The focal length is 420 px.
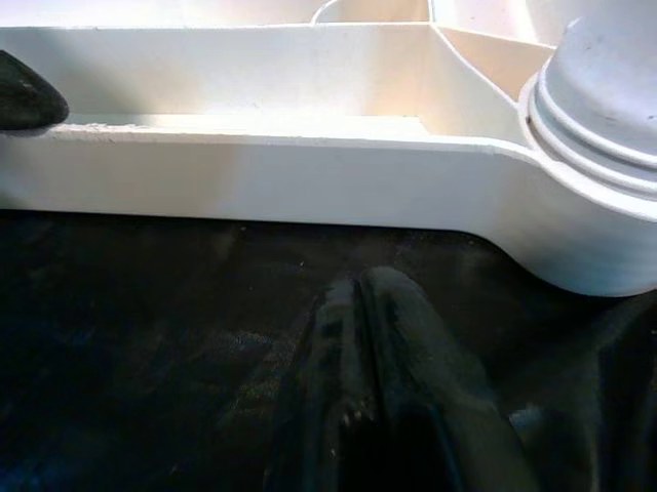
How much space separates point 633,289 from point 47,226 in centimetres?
23.0

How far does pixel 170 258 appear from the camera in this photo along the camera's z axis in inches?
6.62

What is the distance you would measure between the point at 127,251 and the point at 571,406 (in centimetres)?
16.9

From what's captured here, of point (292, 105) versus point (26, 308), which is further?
point (292, 105)

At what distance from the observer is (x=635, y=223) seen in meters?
0.109

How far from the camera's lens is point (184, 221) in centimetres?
17.9

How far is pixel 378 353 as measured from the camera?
67 millimetres

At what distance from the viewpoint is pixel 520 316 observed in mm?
144

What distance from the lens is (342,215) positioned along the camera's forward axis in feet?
0.535

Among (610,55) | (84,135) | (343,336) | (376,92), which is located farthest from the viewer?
(376,92)

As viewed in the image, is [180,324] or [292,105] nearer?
[180,324]

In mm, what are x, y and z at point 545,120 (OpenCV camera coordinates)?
(62, -35, 119)

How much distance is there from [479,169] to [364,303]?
76 mm

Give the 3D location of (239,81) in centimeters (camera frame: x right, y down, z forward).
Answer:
(-4.9, -8.6, 22.3)

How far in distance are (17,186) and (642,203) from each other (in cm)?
21.8

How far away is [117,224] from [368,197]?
0.113 m

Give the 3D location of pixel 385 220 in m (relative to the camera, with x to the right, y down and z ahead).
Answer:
(0.021, -0.008, 0.163)

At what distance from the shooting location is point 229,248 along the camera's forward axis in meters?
0.170

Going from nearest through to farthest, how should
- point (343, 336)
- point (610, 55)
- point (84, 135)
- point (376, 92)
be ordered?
1. point (343, 336)
2. point (610, 55)
3. point (84, 135)
4. point (376, 92)

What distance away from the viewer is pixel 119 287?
160 millimetres

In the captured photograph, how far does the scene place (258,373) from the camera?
13.4 centimetres

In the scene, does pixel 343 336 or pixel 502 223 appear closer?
pixel 343 336

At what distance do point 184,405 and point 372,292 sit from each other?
3.42 inches
